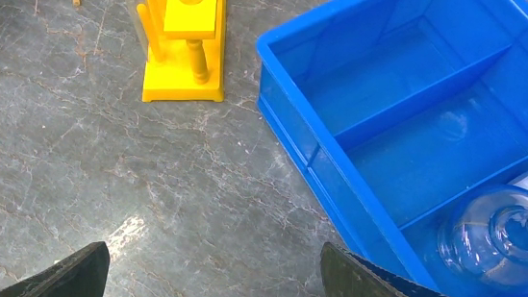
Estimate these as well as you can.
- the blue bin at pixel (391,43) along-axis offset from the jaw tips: 0.276m.
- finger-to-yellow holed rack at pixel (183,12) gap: 0.213m.
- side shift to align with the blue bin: Right 0.176m.
